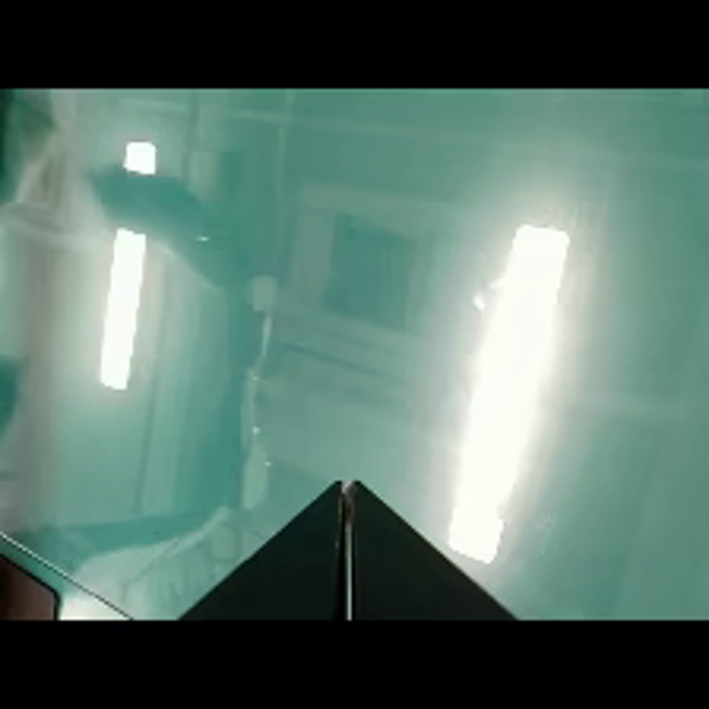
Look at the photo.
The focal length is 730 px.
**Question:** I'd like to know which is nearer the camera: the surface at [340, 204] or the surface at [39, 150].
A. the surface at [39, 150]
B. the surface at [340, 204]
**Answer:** B

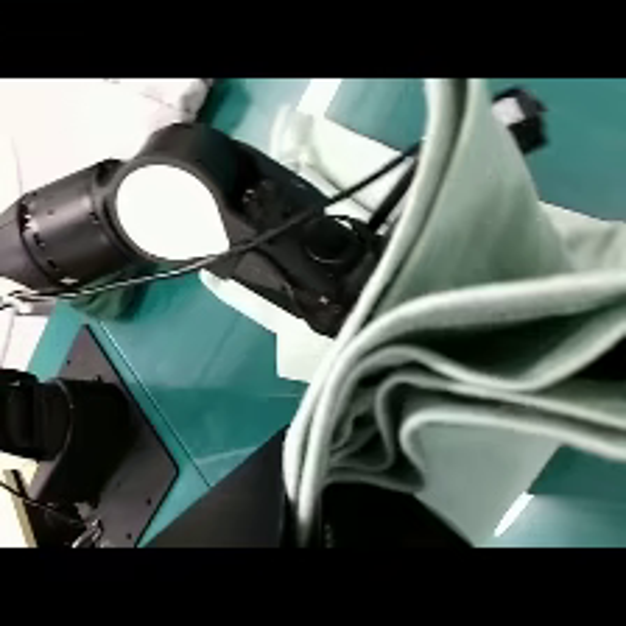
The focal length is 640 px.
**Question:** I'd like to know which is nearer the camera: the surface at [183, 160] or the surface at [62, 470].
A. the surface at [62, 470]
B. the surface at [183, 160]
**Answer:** B

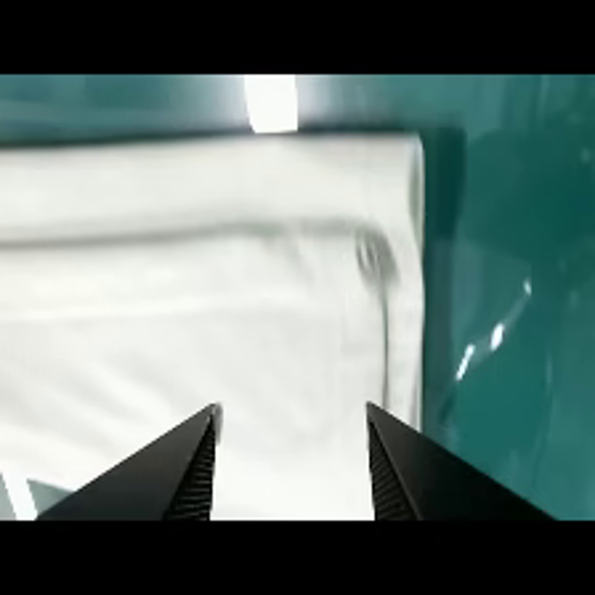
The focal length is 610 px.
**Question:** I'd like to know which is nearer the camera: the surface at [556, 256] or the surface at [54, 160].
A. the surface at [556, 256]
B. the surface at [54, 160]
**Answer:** A

